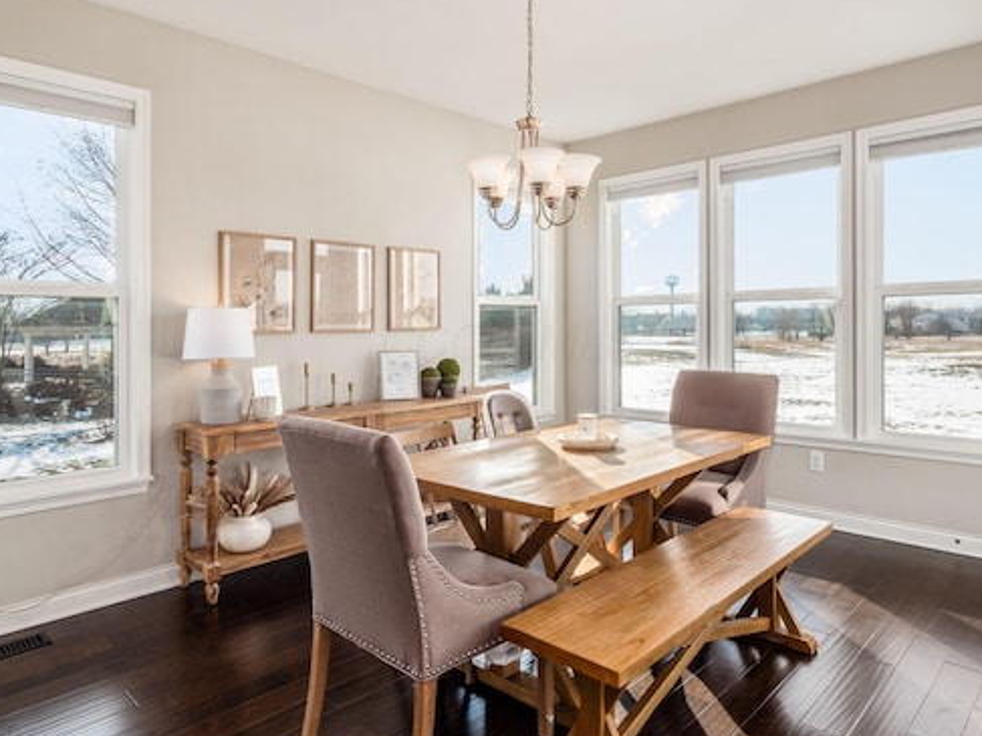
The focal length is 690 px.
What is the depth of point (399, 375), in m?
4.18
